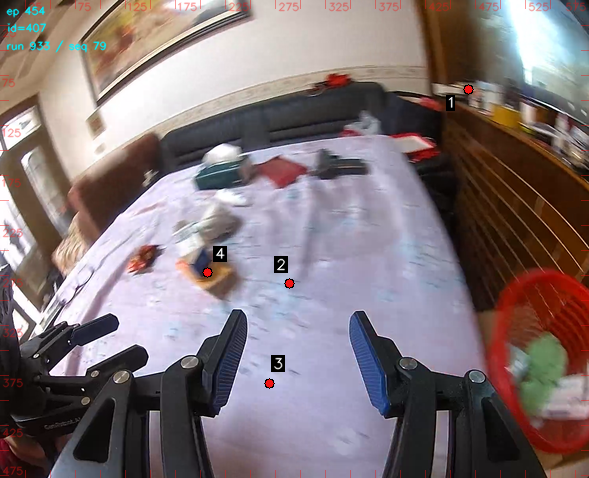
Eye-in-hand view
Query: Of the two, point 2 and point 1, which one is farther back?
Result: Point 1
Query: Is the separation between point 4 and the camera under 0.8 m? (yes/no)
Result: Yes
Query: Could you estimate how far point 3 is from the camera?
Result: 0.203 m
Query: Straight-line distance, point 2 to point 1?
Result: 1.018 m
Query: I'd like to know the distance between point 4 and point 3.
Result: 0.172 m
